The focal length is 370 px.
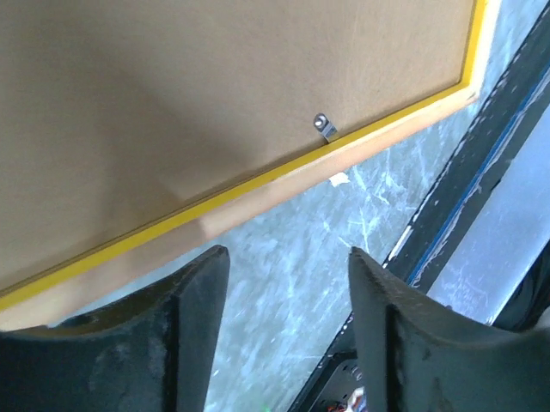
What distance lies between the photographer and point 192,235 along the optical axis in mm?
165

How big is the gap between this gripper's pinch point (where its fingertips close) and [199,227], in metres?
0.042

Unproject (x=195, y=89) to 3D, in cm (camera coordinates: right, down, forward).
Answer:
(-3.0, -4.4, 14.2)

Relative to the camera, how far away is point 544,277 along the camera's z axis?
87.4 centimetres

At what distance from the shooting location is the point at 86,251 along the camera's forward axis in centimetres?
14.1

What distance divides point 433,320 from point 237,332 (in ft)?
0.599

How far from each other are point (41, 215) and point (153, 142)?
4.4cm

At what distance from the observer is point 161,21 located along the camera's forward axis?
0.125 metres

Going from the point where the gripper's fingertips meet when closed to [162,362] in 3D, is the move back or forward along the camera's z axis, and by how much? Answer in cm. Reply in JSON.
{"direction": "back", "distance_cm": 6.2}

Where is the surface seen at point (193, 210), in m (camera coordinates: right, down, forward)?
(-0.035, 0.002, 0.163)

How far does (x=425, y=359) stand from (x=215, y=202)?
0.121 metres

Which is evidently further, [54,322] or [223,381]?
[223,381]

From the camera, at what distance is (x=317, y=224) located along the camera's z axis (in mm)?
234

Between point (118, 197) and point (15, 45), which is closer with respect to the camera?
point (15, 45)

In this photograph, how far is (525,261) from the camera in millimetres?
637

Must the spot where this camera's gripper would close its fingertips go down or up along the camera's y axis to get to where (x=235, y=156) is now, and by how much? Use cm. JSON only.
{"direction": "up", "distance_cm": 4.0}

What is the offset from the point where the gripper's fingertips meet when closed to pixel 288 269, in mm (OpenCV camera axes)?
(4, 23, 89)

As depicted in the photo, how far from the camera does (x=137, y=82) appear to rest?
12.9 centimetres

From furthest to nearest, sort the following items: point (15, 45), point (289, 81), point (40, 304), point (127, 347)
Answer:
1. point (289, 81)
2. point (40, 304)
3. point (15, 45)
4. point (127, 347)

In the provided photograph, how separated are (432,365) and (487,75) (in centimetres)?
28.1

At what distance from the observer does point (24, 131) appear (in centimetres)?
11.5

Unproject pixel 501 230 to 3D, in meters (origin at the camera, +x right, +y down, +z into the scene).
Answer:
(0.294, 0.032, 0.459)

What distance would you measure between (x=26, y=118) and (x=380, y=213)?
22.0cm

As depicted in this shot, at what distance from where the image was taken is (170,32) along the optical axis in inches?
5.03

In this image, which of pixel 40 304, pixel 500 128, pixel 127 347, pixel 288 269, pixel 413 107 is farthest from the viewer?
pixel 500 128

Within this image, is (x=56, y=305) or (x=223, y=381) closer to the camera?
(x=56, y=305)

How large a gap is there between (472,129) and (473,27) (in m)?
0.100
